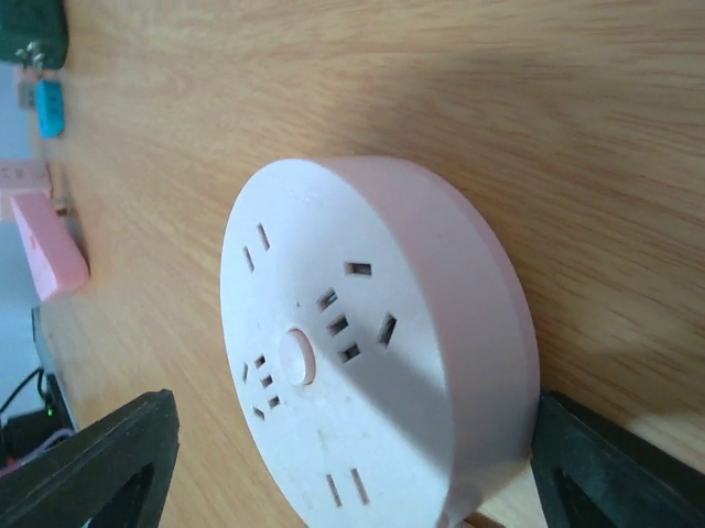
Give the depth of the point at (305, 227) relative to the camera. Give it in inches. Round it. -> 4 inches
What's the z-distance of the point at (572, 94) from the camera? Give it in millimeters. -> 86 millimeters
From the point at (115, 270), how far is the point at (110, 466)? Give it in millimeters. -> 331 millimeters
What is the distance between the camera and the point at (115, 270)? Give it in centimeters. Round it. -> 37 centimeters
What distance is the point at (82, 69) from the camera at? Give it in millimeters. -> 386 millimeters
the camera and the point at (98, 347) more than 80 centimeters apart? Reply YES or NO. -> NO
